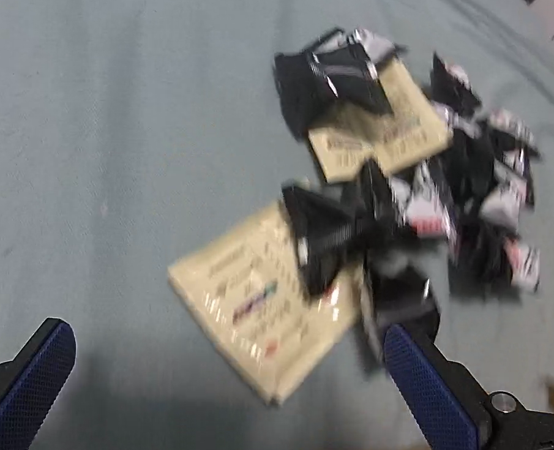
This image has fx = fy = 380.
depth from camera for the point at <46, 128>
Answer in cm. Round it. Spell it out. Sixteen centimetres
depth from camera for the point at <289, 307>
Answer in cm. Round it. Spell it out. Seventeen centimetres
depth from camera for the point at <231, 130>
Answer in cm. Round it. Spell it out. Twenty centimetres
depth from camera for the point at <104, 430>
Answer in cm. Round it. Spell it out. Thirteen centimetres
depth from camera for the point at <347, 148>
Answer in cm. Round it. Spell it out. Twenty-two centimetres
